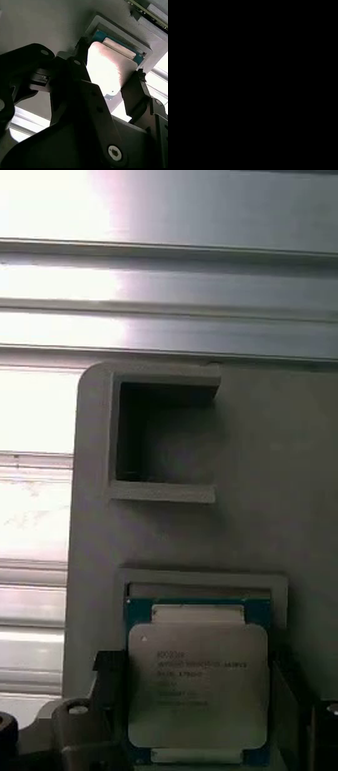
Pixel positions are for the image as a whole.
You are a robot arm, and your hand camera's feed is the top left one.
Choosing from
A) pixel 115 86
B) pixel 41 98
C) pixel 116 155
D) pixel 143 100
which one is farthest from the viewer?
pixel 41 98

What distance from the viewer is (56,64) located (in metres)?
0.109

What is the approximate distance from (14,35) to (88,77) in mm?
98

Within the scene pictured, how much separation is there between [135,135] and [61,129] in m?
0.035

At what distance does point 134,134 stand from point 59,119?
0.038 meters

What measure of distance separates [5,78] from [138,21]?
0.096 m

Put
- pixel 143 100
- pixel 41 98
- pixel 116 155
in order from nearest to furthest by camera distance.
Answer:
pixel 116 155 → pixel 143 100 → pixel 41 98

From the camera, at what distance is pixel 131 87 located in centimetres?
14.2

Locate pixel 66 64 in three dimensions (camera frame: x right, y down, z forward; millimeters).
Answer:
(-11, -11, 108)

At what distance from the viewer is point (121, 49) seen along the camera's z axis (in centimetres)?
13.7

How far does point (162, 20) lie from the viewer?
0.128m

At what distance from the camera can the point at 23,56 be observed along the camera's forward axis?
97mm

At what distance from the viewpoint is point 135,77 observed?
142mm

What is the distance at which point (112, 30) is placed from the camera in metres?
0.143

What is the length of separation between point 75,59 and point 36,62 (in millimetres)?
25

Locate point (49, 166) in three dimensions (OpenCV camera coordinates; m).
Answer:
(-0.011, 0.026, 0.059)

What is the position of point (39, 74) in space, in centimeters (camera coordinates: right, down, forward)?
(-2.5, -0.6, 10.3)

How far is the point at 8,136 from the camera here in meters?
0.068

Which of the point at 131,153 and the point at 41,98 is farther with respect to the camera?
the point at 41,98

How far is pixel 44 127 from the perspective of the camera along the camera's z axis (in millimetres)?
239

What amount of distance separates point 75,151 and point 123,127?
2.8cm

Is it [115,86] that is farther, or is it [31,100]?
[31,100]

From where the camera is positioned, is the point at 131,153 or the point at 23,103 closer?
the point at 131,153
